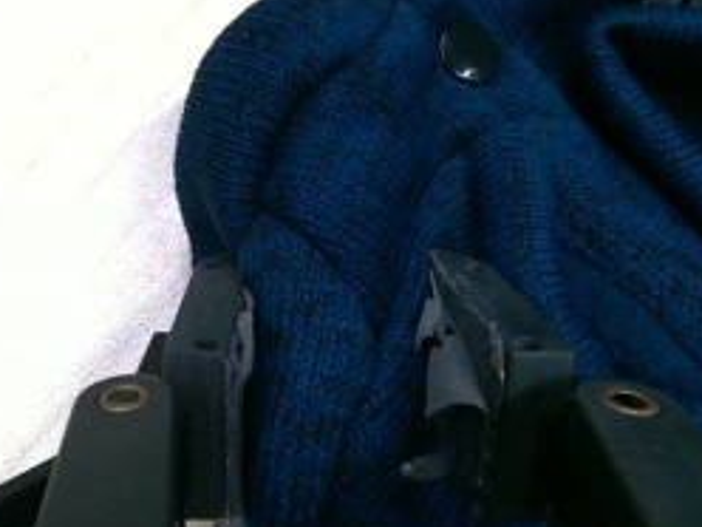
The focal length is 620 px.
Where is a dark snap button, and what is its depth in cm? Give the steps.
Location: (462, 52)
Edges: (445, 29), (493, 77)
Apparent size = sqrt((493 - 445)^2 + (77 - 29)^2) = 68 px
Real size: about 1.2 cm
Distance = focal length * real size / apparent size = 620 * 1.2 / 68 = 10.9 cm
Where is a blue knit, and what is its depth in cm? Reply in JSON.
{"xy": [595, 216], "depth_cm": 9.4}
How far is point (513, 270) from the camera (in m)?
0.088
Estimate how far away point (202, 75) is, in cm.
9.6
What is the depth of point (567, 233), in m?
0.093
